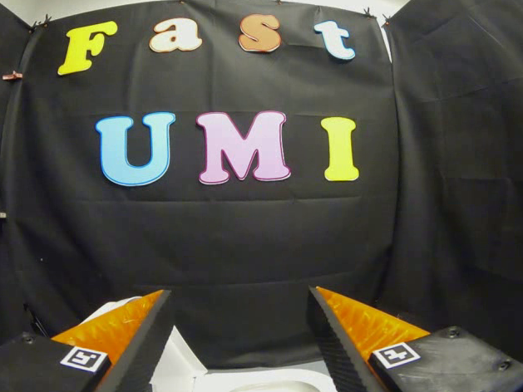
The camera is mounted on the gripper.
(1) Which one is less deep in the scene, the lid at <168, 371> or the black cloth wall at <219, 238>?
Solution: the lid
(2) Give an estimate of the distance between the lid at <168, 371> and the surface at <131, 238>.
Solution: roughly 57.8cm
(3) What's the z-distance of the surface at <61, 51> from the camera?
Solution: roughly 85.1cm
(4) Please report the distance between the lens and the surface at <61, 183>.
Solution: roughly 85.2cm
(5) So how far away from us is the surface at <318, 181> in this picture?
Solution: roughly 108.3cm
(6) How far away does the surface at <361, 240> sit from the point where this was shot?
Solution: roughly 113.6cm
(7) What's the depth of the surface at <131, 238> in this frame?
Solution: roughly 91.7cm
